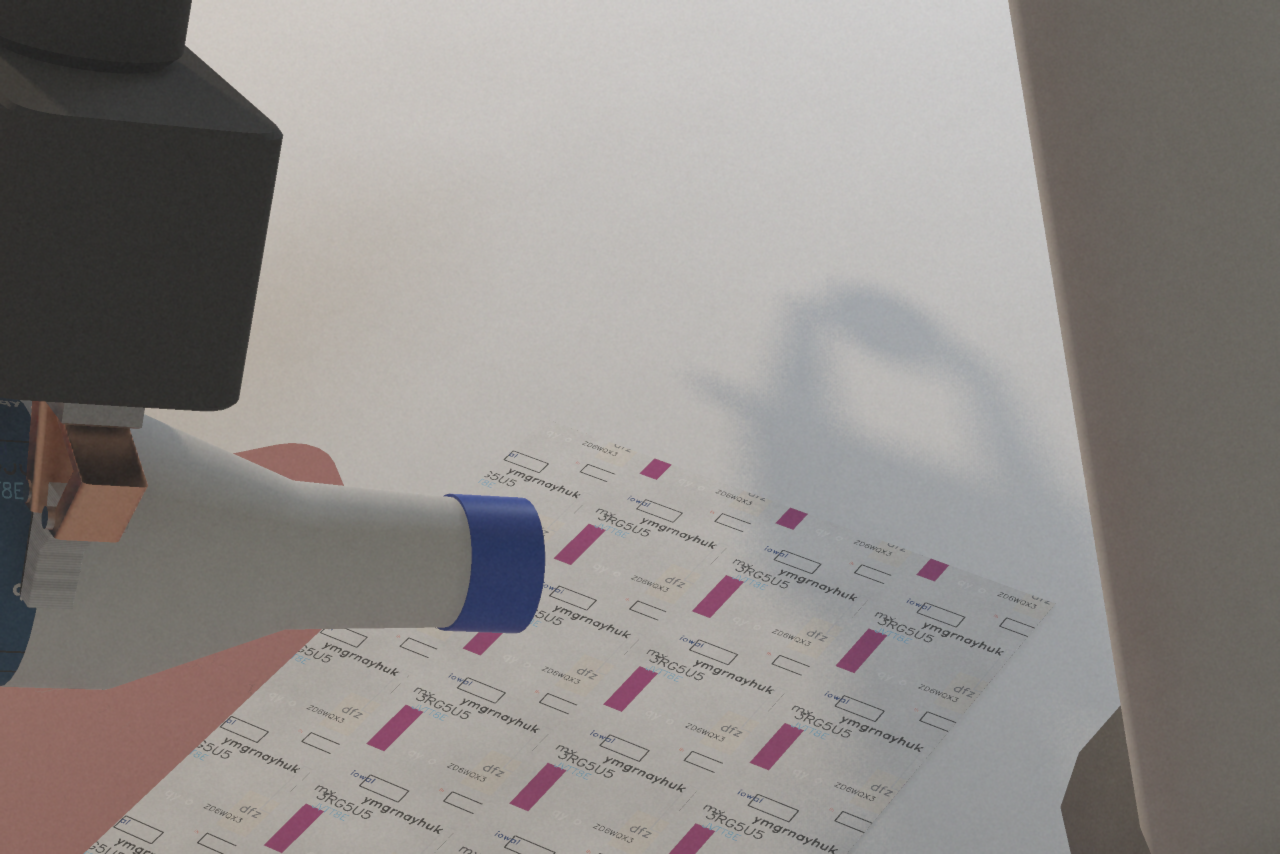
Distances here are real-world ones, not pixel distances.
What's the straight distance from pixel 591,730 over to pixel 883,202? Around 0.34 m, point to point.
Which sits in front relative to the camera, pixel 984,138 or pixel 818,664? That's pixel 818,664.
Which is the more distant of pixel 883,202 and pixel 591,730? Pixel 883,202 is deeper.
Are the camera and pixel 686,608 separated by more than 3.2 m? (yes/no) No.
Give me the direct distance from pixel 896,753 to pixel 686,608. approx 0.10 m
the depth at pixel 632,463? Roughly 1.38 m from the viewpoint.
